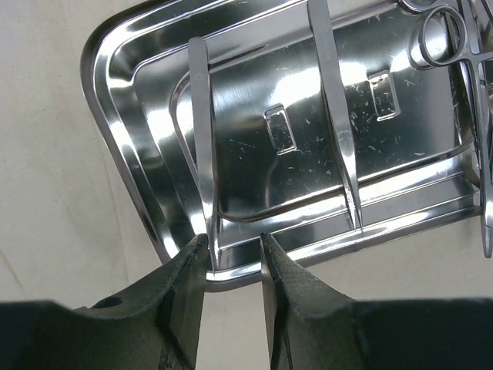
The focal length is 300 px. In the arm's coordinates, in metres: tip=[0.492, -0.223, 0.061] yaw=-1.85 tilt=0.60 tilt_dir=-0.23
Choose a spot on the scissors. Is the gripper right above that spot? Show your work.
Scissors: at (464, 53)
Where the gripper would land: (239, 213)
Gap right in the image ≈ 0.117 m
Gap up in the image ≈ 0.091 m
Image right, in the arm's axes = (cos(yaw), sin(yaw)) = (cos(-1.85), sin(-1.85)) = (-0.276, -0.961)
Image up, in the arm's axes = (-sin(yaw), cos(yaw)) = (0.961, -0.276)
Move = gap right × image right + gap up × image up = 0.117 × (-0.276, -0.961) + 0.091 × (0.961, -0.276) = (0.055, -0.138) m
New position = tip + move = (0.492, -0.223) + (0.055, -0.138) = (0.547, -0.361) m
Length of the move = √(0.055² + (-0.138)²) = 0.149 m
Lined up (within 0.02 m)? 0.149 ≥ 0.02, so no
